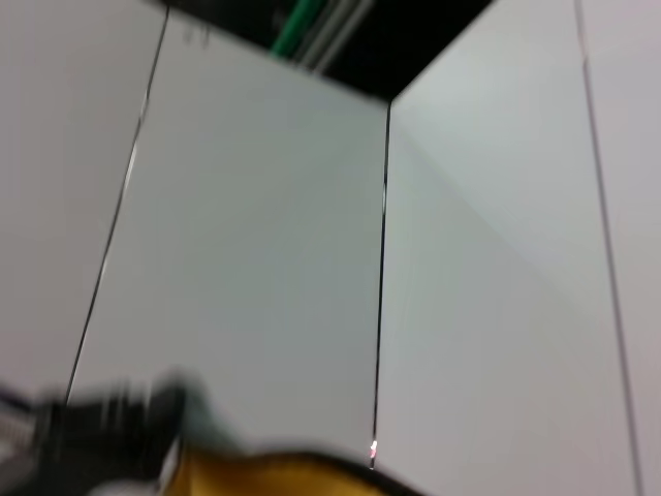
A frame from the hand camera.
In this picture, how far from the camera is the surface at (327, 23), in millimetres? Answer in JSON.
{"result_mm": 1093}
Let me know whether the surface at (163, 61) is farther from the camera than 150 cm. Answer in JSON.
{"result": false}
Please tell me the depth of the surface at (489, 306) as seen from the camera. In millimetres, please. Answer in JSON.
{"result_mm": 682}
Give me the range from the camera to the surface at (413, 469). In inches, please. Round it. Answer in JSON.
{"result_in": 30}
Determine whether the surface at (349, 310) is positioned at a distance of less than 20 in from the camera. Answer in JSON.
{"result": false}
